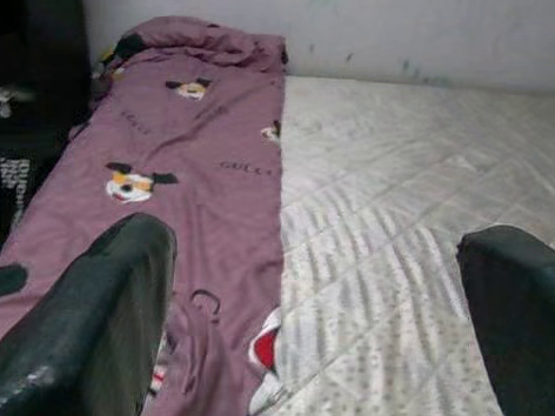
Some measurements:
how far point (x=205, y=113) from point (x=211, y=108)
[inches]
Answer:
1.1 inches.
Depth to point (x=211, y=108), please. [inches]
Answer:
44.9 inches.
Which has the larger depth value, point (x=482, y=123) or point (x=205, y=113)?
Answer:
Point (x=482, y=123).
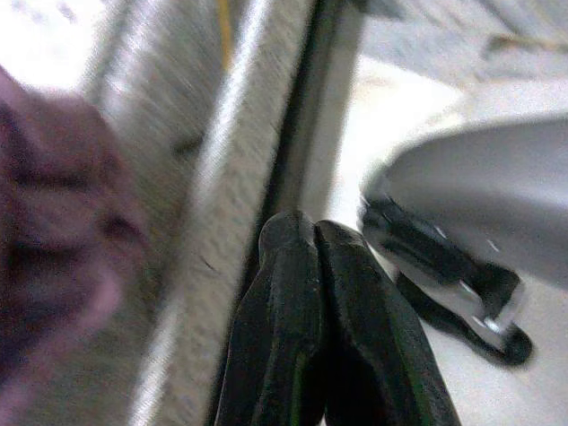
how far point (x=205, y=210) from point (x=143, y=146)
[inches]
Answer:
2.4 inches.
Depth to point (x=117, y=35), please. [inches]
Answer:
6.2 inches.
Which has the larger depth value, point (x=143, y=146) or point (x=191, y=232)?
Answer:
Point (x=191, y=232).
